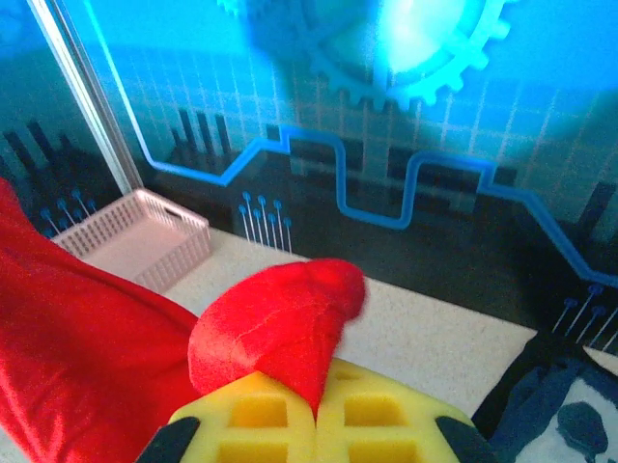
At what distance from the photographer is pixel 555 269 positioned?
550mm

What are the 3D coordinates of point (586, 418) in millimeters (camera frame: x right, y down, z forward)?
(347, 230, 471)

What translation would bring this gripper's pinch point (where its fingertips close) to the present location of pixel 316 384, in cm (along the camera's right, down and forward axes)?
(0.0, -0.6, -2.1)

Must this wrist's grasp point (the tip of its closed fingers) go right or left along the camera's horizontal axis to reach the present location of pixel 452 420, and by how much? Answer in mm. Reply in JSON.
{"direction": "right", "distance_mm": 22}

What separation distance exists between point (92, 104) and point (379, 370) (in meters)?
0.760

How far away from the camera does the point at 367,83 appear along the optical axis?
0.513 metres

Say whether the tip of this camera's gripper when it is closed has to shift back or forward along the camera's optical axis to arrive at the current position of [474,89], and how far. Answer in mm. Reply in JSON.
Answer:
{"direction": "forward", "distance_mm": 363}

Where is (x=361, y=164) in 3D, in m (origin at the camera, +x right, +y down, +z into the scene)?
(0.081, -0.112, 0.598)

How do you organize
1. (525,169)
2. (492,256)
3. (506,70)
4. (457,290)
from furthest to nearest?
(457,290), (492,256), (525,169), (506,70)

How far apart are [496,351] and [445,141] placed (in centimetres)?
35.5

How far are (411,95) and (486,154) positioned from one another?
12.6cm

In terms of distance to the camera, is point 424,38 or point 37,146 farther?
point 37,146

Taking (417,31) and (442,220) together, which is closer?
(417,31)

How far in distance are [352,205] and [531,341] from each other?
14.22 inches

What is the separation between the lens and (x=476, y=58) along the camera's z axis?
0.435 metres

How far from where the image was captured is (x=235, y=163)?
0.729m

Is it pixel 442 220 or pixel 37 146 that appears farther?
pixel 37 146

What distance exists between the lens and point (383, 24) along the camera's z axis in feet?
1.501

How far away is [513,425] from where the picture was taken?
46.4 centimetres

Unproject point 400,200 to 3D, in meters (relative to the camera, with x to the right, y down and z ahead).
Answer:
(0.143, -0.056, 0.605)

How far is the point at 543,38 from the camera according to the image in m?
0.394

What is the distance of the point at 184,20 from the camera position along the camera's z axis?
58.4cm

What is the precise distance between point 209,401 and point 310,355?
0.021 meters

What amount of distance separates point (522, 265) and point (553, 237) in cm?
6.7

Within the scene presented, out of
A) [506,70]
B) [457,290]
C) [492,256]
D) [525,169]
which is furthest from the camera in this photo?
[457,290]

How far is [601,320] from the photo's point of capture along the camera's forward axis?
567 mm

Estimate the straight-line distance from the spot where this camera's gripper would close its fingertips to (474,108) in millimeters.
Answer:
469
